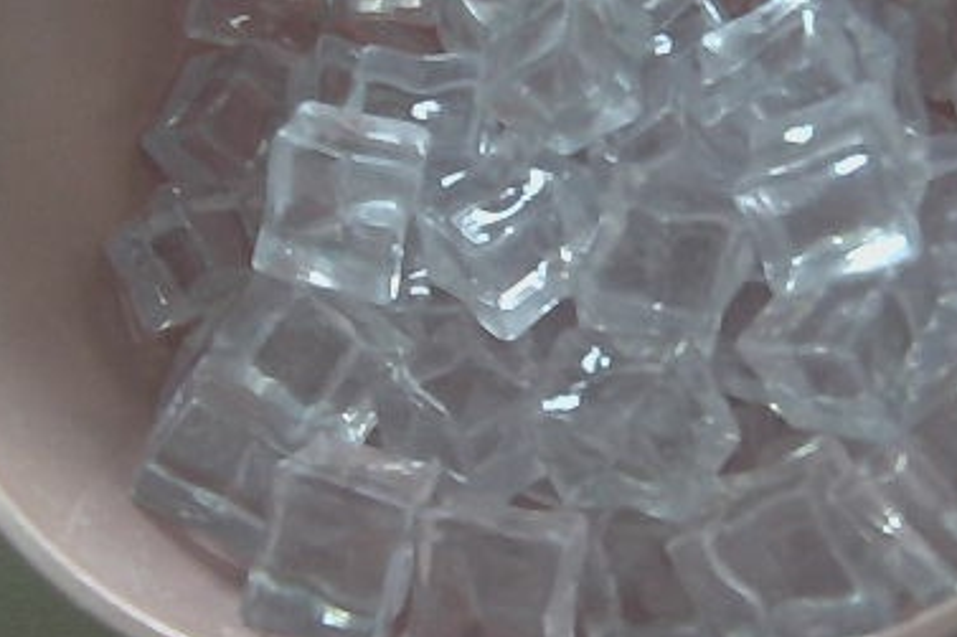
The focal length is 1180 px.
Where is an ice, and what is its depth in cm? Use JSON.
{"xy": [343, 168], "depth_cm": 20.0}
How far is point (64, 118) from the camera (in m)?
0.213
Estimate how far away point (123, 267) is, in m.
0.211
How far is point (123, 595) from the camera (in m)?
0.148
